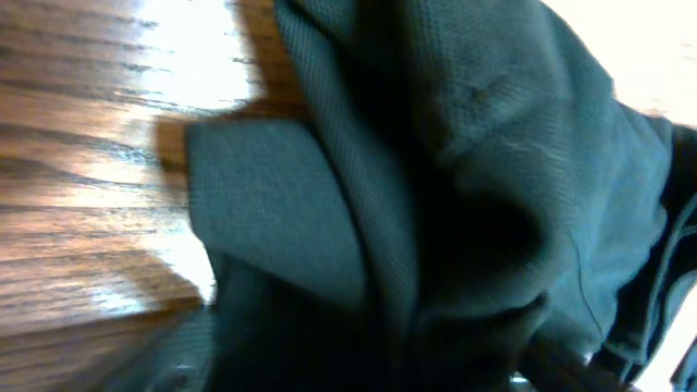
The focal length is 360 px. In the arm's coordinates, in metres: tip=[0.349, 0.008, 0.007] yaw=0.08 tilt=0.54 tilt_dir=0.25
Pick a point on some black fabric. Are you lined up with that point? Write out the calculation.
Black fabric: pixel (429, 228)
Going straight down, the gripper lands at: (346, 321)
Offset right in the picture ≈ 0.017 m
Offset up in the picture ≈ 0.028 m
Picture right, in the arm's axes = (cos(yaw), sin(yaw)) = (cos(0.08), sin(0.08)) = (0.997, 0.080)
Picture up, in the arm's axes = (-sin(yaw), cos(yaw)) = (-0.080, 0.997)
Move = offset right × picture right + offset up × picture up = 0.017 × (0.997, 0.080) + 0.028 × (-0.080, 0.997) = (0.015, 0.029) m
New position = tip + move = (0.349, 0.008) + (0.015, 0.029) = (0.364, 0.037) m
Length of the move = √(0.015² + 0.029²) = 0.033 m
Lined up (within 0.02 m)? 0.033 ≥ 0.02, so no
